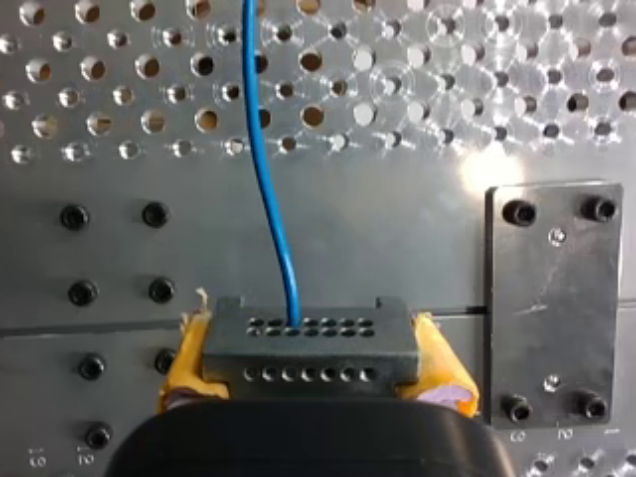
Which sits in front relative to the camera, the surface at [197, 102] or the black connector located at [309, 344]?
The black connector located at [309, 344]

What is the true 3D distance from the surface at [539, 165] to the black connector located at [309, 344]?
Roughly 15.8 centimetres

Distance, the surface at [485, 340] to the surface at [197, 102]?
Roughly 14.8 centimetres

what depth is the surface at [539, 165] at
Roughly 23.5 centimetres

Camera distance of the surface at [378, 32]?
Roughly 22.4 centimetres

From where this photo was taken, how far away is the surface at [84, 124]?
Roughly 22.4 centimetres

